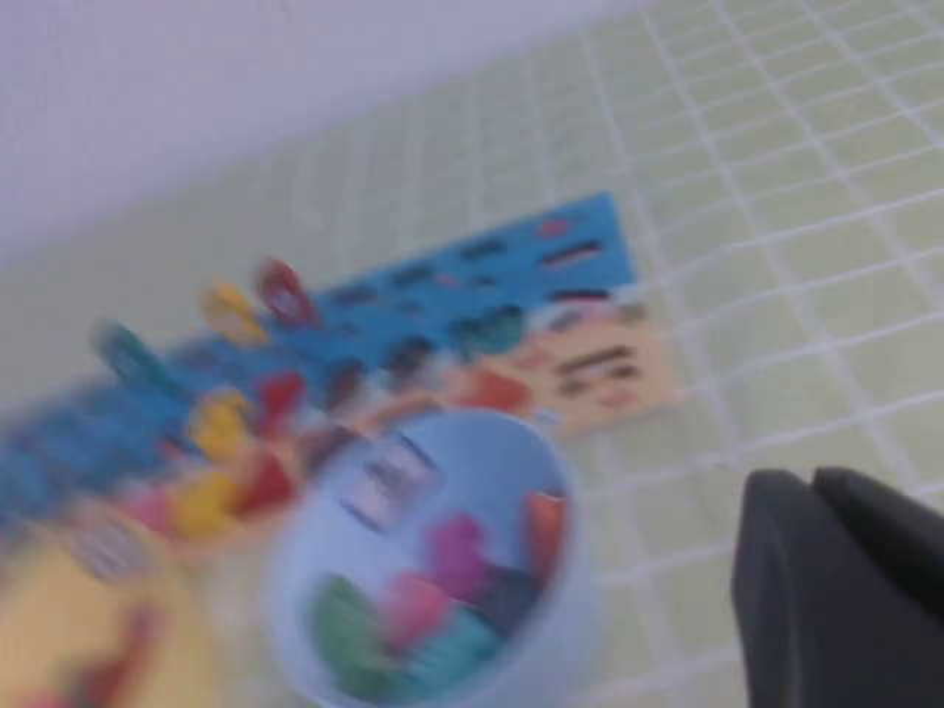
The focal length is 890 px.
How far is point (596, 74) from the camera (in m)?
0.635
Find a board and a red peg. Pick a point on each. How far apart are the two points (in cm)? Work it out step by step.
Board: at (201, 435), depth ≈ 48.7 cm
Red peg: at (280, 288), depth ≈ 52.5 cm
Difference in the image plane ≈ 9.1 cm
Depth difference = 52.5 − 48.7 = 3.8 cm
Total distance = √(difference in the image plane² + depth difference²) = √(9.1² + 3.8²) = 9.9 cm
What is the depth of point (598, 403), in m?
0.377
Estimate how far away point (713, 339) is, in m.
0.380
